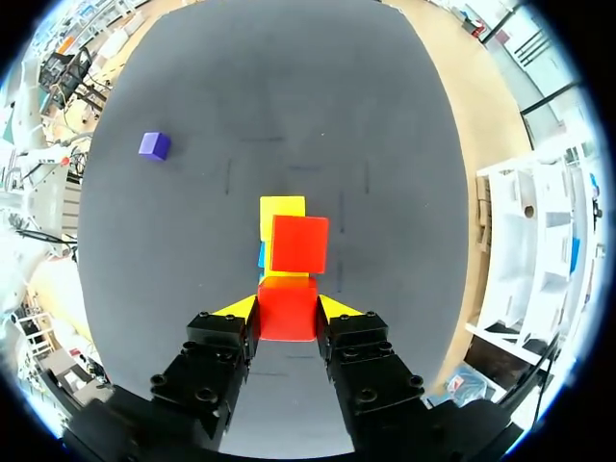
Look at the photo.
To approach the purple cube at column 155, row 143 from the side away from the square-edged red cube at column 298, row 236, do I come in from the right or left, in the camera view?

left

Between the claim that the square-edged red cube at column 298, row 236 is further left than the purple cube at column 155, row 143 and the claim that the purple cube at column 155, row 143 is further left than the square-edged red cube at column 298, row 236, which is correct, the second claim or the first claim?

the second claim

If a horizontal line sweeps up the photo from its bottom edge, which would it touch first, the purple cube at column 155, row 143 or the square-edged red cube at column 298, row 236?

the square-edged red cube

